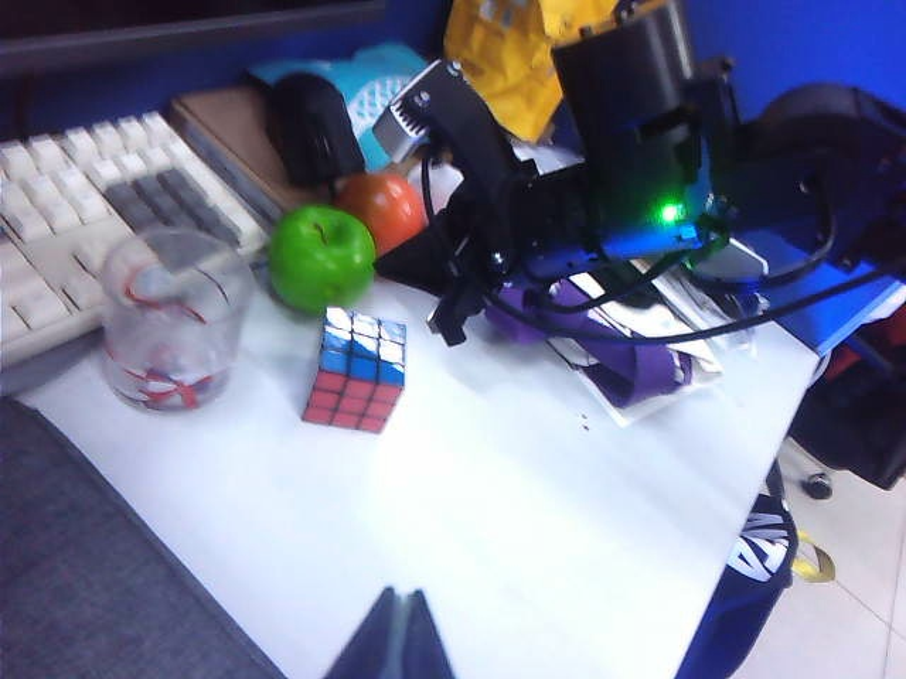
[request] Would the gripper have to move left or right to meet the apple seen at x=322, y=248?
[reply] left
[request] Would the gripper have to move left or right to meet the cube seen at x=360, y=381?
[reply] left
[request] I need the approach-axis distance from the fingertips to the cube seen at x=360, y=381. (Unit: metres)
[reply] 0.277 m
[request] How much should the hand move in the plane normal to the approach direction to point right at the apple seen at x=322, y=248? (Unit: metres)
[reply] 0.096 m to the left, then 0.085 m down
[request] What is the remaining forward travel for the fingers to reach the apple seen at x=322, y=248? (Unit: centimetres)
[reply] 36.8 cm
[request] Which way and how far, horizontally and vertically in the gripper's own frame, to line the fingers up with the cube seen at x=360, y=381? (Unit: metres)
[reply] 0.060 m to the left, then 0.139 m down
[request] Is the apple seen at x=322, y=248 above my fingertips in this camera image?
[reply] yes
